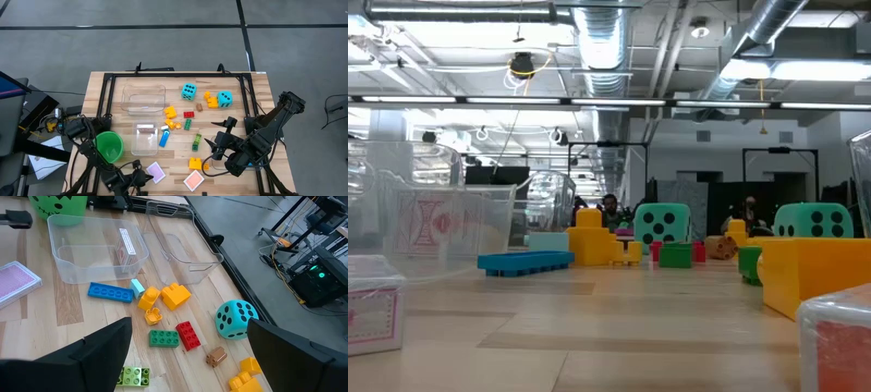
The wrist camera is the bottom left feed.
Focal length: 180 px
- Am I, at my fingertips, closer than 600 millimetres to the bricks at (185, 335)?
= Yep.
